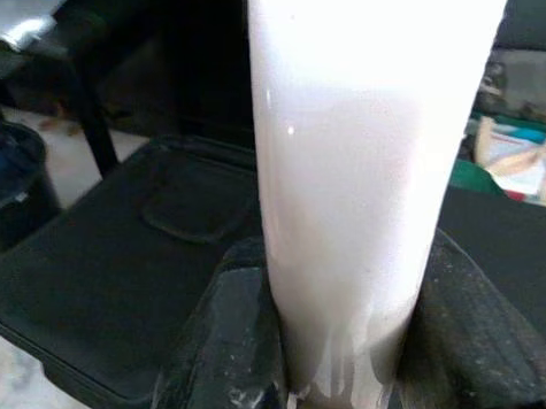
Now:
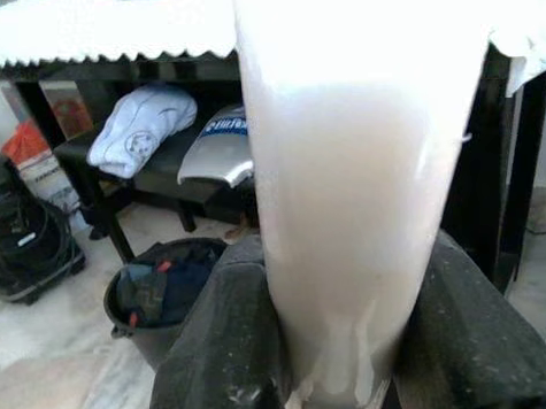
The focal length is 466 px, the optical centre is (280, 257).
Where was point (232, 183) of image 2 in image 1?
[16, 45]
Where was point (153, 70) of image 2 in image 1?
out of view
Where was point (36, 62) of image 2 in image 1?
out of view
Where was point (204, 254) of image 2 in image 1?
[0, 140]
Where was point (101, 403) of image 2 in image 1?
out of view
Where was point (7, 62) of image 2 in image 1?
out of view
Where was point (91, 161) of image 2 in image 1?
out of view
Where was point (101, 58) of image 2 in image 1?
out of view
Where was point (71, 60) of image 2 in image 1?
out of view
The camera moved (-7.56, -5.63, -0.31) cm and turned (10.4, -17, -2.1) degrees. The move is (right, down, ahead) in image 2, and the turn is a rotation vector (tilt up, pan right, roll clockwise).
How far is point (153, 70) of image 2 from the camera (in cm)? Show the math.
Same point in image 1: out of view, so can't triangulate
Estimated depth ≈ 89.8 cm
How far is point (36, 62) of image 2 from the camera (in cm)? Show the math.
Same point in image 1: out of view, so can't triangulate
Estimated depth ≈ 109.5 cm
